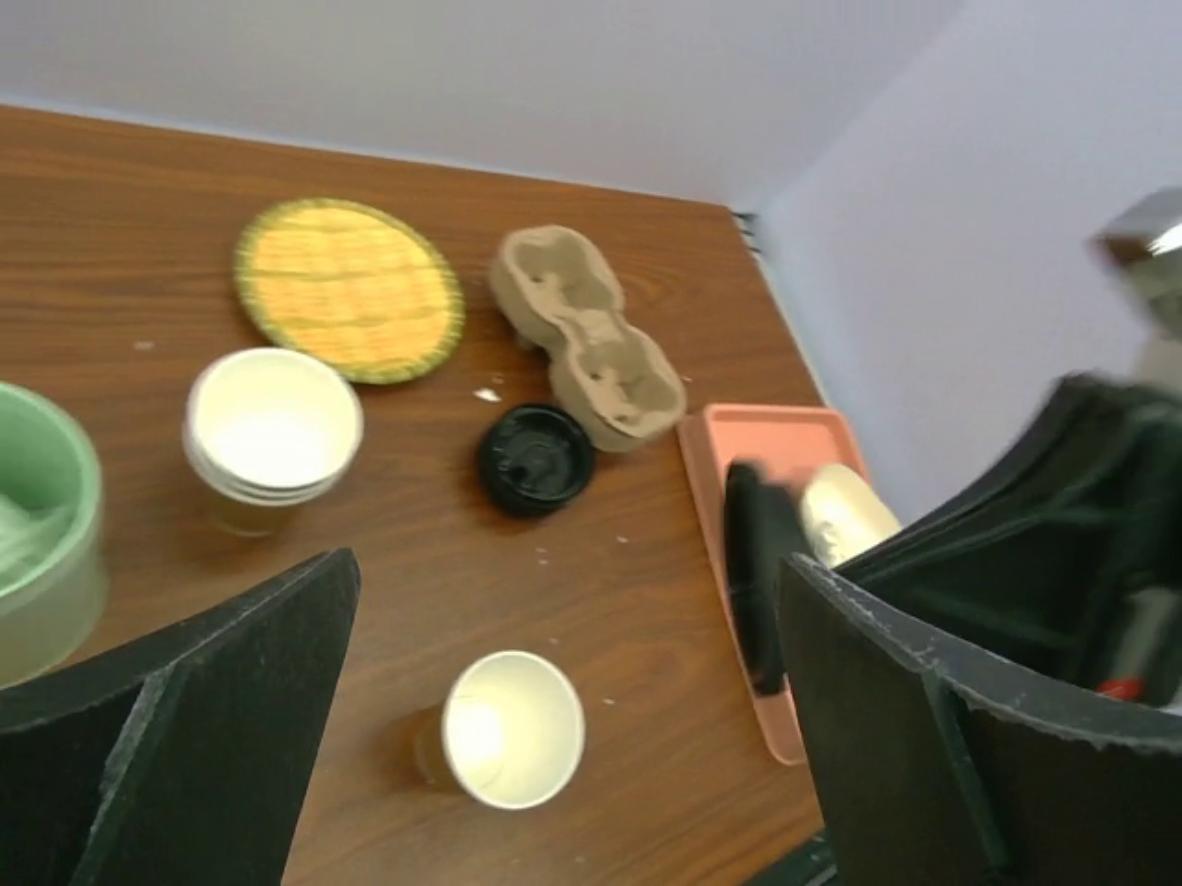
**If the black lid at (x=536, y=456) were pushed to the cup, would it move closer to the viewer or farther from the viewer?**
Closer.

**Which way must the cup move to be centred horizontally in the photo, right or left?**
Right.

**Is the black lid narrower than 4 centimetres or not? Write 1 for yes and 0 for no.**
0

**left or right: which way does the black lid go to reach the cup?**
Left.

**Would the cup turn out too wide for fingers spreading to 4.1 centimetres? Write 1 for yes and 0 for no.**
1

